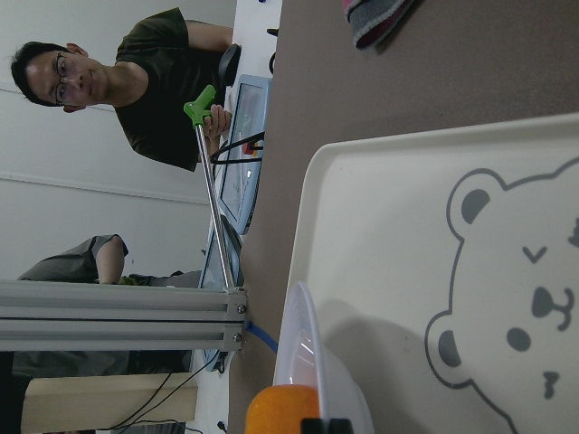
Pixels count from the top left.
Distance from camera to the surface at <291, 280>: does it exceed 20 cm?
Yes.
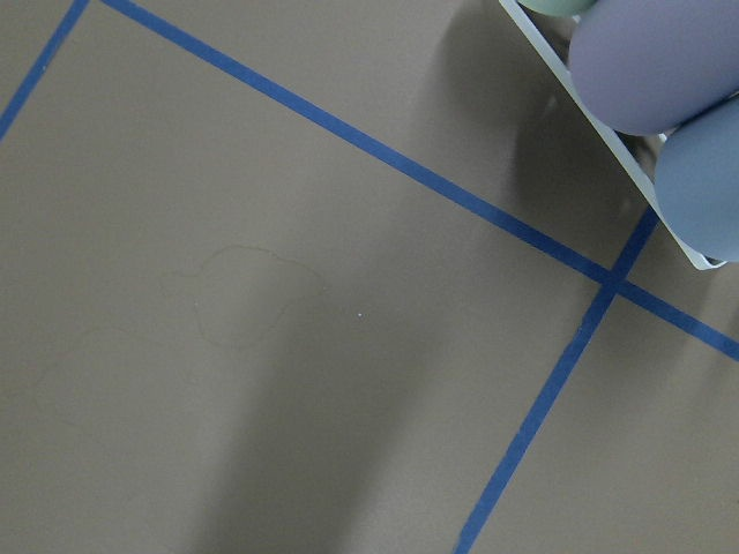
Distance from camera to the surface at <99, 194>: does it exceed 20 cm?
Yes.
